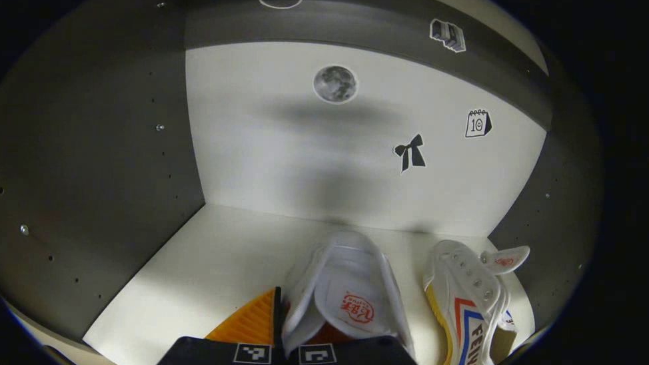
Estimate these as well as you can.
Operator: Quick one: depth of pixel (419, 208)?
Robot: 24.8 cm.
Operator: Pixel (395, 115) — depth?
Robot: 17.9 cm or so.
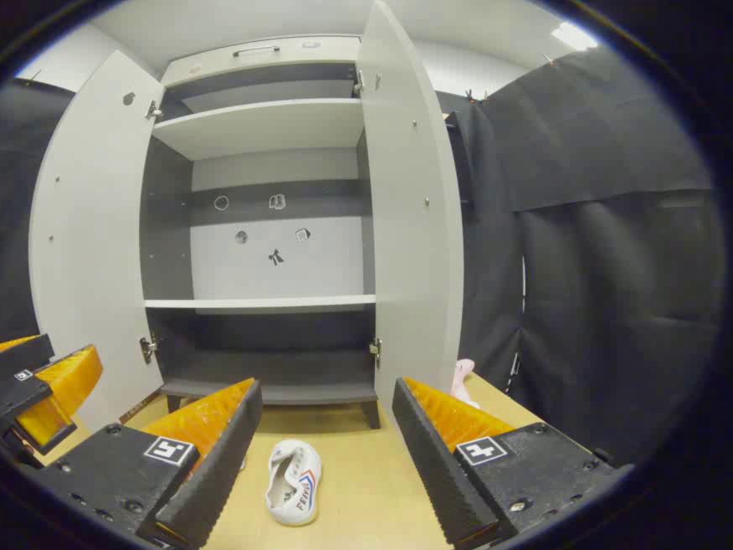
Operator: Quick one: depth of pixel (384, 470)?
Robot: 35.2 cm.
Operator: Pixel (296, 381) — depth?
Robot: 49.2 cm or so.
